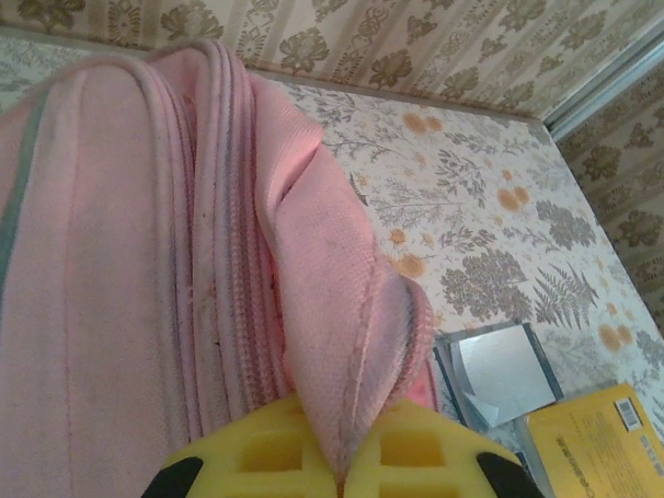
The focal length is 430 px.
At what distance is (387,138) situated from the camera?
0.582 meters

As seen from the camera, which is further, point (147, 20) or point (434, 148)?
point (434, 148)

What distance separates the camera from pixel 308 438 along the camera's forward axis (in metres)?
0.069

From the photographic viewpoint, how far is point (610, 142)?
0.781m

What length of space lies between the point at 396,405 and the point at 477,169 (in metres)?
0.619

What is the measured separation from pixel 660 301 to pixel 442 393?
0.533m

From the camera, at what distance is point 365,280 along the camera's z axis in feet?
0.256

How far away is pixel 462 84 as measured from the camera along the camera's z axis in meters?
0.697

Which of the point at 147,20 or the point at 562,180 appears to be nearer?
the point at 147,20

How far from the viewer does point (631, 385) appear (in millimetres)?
567

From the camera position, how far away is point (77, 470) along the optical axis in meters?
0.098

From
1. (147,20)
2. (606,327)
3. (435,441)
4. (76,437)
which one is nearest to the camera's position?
(435,441)

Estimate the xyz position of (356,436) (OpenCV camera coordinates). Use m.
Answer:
(0.004, 0.029, 0.067)

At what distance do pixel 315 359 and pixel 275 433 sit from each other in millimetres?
15

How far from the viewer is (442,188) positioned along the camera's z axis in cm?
58.4

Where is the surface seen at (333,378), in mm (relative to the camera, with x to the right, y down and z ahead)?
(0, 21, 68)

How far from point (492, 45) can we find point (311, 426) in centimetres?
69.9

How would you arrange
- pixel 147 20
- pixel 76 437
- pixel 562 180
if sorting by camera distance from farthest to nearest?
pixel 562 180 → pixel 147 20 → pixel 76 437

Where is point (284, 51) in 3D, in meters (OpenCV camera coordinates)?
(-0.061, -0.254, 0.547)

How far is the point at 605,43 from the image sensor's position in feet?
2.290

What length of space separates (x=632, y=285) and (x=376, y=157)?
0.484 metres

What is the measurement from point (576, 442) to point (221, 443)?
517 millimetres
